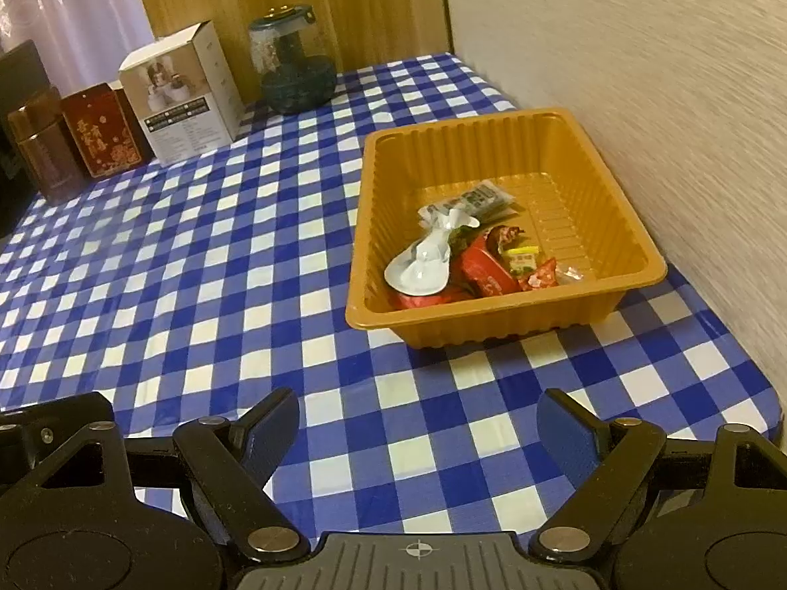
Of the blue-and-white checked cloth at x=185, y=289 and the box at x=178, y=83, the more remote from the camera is the box.
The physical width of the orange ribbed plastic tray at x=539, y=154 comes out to 216 millimetres.
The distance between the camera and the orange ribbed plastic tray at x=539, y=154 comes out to 508 millimetres.
